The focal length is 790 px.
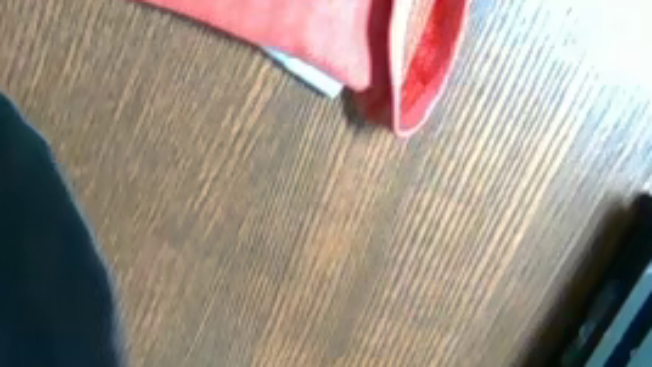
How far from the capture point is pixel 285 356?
0.288 m

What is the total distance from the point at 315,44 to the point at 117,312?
0.375 feet

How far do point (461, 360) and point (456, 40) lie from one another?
118 millimetres

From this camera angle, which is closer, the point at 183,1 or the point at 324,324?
the point at 183,1

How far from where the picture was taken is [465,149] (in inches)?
10.85

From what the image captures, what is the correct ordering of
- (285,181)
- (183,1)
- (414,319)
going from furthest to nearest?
(414,319), (285,181), (183,1)

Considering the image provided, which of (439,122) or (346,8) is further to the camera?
(439,122)

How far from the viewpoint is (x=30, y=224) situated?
0.820ft

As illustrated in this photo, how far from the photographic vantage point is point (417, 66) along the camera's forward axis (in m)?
0.258

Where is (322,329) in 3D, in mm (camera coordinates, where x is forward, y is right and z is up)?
(287, -2, -53)

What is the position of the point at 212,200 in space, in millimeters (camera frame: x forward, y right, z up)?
(266, -38, -6)

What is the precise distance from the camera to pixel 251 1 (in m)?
0.240

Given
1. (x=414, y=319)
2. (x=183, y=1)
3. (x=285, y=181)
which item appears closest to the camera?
(x=183, y=1)

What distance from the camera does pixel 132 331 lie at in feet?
0.903

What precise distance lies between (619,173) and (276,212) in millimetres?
114

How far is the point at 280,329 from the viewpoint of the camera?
0.285 m

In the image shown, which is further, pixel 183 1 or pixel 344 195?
pixel 344 195

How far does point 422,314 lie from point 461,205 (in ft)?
0.137

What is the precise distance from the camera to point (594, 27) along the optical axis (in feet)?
0.887

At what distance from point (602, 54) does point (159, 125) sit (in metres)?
0.142

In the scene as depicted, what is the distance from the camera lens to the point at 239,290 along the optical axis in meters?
0.278

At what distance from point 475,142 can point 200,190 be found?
92 millimetres

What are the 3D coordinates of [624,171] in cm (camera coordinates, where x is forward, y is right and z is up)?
(28.7, 9.6, 0.3)
